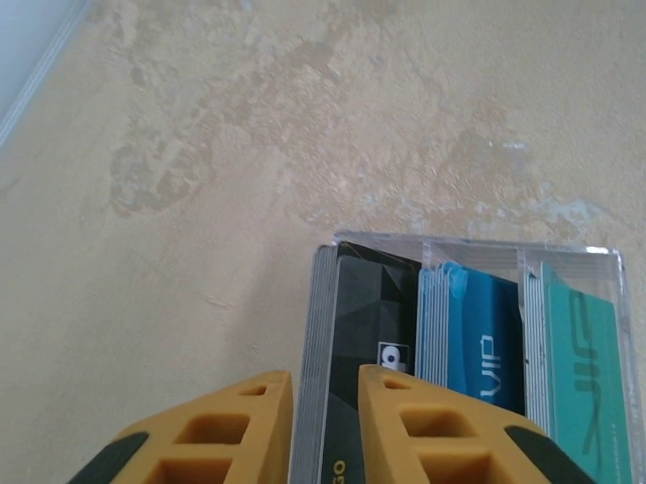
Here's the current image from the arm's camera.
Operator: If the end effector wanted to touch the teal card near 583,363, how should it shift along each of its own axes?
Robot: right 9.1 centimeters, down 2.6 centimeters and forward 3.4 centimeters
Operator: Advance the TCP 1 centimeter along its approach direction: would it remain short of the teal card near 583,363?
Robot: yes
